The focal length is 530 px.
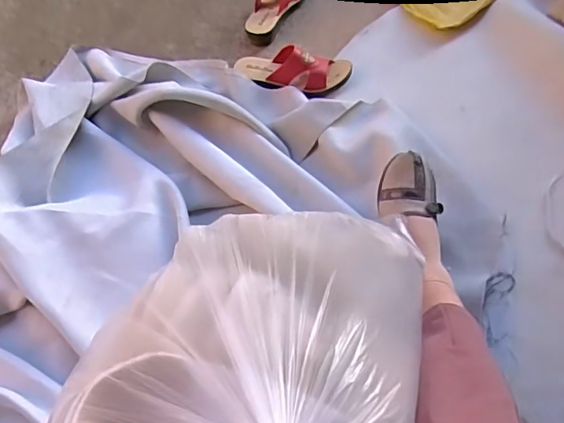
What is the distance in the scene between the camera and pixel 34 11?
1.34m

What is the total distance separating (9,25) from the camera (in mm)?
1310

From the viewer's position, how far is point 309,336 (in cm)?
42.3

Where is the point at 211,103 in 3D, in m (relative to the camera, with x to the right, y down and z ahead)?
(-0.125, -0.191, 0.940)

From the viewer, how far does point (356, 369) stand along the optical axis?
403mm

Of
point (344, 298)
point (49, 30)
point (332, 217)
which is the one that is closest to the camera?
point (344, 298)

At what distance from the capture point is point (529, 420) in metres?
0.70

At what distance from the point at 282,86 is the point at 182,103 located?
0.650 ft

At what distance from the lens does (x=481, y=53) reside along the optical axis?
105.9cm

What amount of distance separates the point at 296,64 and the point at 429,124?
10.75 inches

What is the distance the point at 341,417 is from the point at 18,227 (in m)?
0.66

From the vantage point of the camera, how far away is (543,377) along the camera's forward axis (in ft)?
2.37

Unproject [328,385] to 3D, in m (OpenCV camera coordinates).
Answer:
(0.034, 0.126, 0.385)

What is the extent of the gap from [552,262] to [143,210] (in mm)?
648

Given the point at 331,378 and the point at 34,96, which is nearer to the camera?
the point at 331,378

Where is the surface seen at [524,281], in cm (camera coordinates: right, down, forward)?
(35.5, 10.2, 77.9)

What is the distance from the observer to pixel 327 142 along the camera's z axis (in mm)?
936

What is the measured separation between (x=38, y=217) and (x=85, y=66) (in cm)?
44.0

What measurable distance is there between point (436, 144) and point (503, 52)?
0.27 meters

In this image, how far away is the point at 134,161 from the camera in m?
0.94

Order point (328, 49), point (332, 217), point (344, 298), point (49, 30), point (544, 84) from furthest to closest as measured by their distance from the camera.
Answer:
point (49, 30) → point (328, 49) → point (544, 84) → point (332, 217) → point (344, 298)

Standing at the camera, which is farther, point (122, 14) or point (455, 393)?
point (122, 14)

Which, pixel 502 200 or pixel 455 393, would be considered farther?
pixel 502 200
